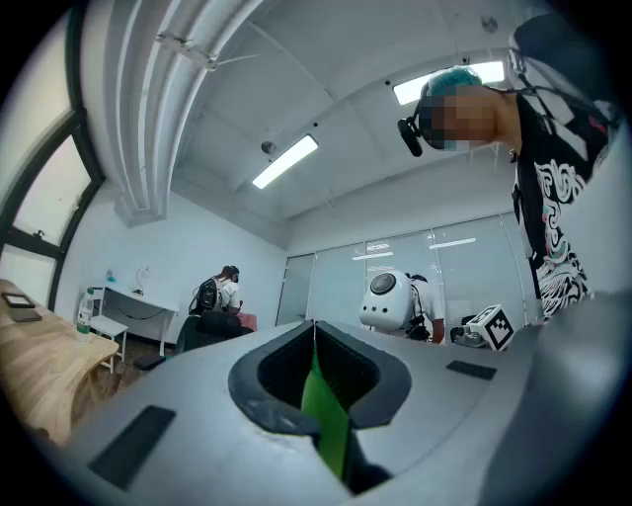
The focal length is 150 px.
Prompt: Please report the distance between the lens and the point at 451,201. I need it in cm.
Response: 176.7 centimetres

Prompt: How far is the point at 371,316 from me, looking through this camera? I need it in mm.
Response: 842 millimetres

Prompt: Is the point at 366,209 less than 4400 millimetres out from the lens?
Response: yes

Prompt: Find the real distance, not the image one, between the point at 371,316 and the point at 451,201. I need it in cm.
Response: 230.2 centimetres

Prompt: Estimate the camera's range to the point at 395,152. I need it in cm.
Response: 201.3 centimetres

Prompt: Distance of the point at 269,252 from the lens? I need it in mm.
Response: 3510 millimetres

